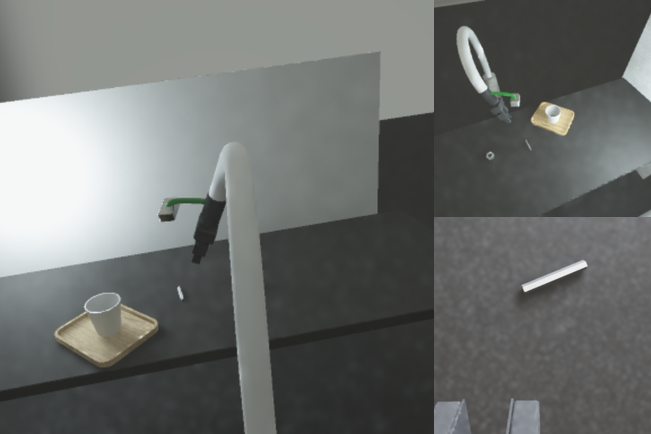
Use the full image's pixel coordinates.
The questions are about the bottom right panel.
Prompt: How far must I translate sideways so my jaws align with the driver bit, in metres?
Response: right: 0.032

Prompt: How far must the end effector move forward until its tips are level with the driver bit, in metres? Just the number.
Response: 0.168

